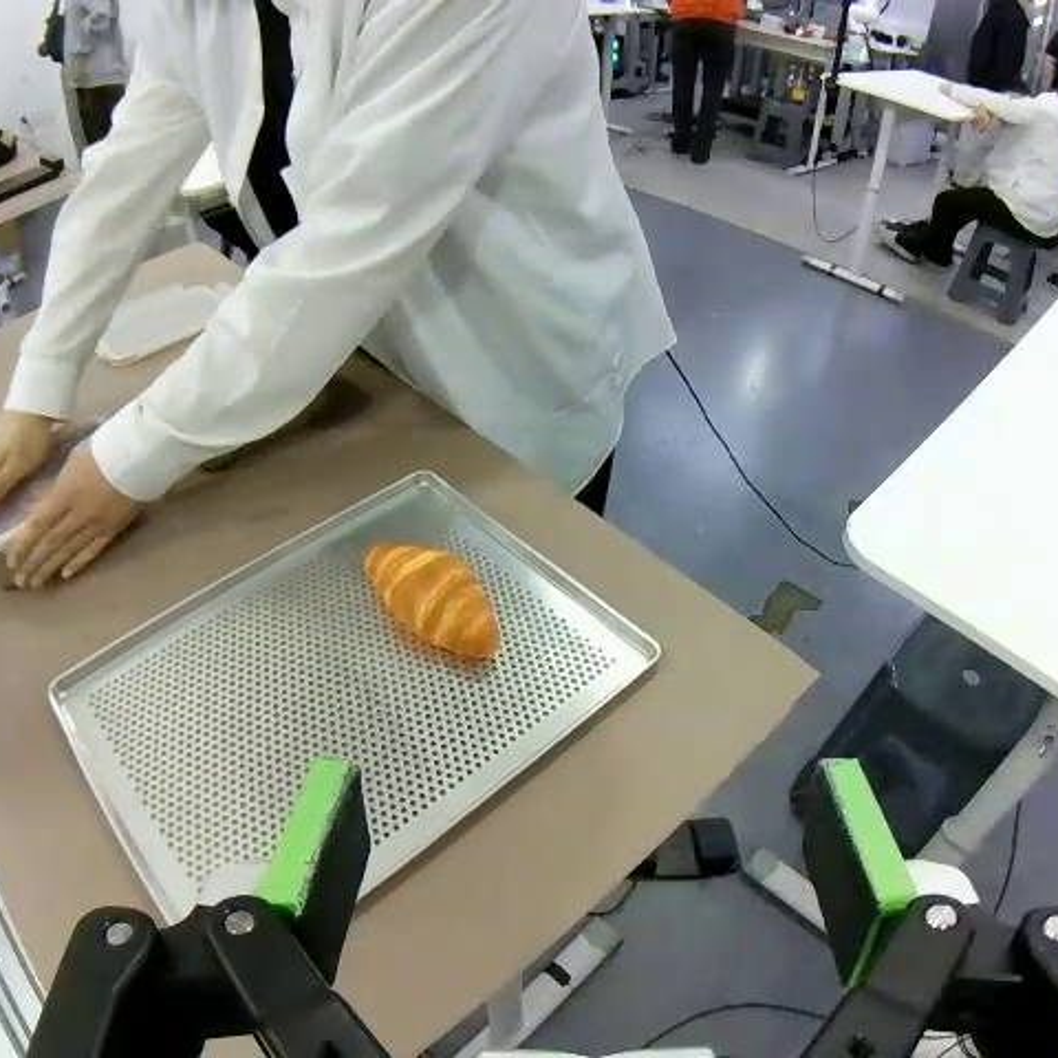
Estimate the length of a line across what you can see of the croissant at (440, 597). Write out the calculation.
True size ≈ 7.5 cm
Endpoints: (396, 627), (475, 575)
Size in the image = √((475 - 396)² + (627 - 575)²) = 95 px
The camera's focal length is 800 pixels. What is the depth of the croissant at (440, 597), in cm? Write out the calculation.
Depth = focal length · true size / size in the image = 800 · 7.5 / 95 = 63.2 cm
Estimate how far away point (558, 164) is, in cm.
64.5
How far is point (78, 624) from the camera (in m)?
0.601
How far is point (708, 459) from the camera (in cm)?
225.9
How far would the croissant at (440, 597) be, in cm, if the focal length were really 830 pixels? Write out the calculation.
Depth = focal length · true size / size in the image = 830 · 7.5 / 95 = 65.5 cm
